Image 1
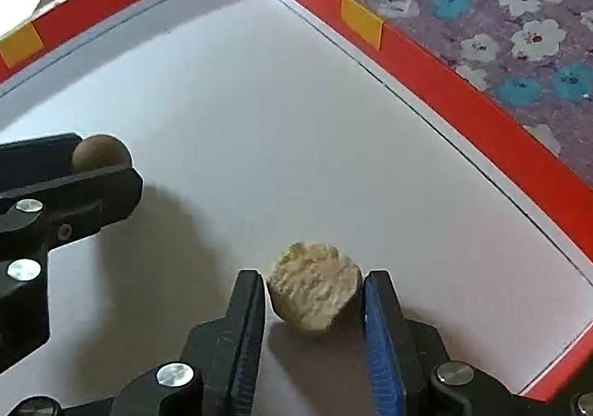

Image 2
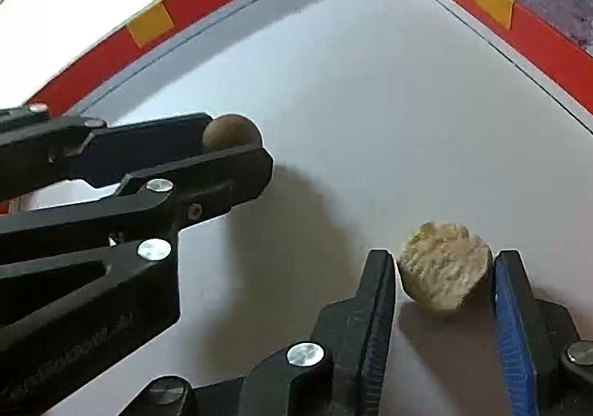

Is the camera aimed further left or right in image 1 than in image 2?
Right.
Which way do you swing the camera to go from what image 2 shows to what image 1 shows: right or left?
Right.
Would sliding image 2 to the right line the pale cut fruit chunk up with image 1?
No.
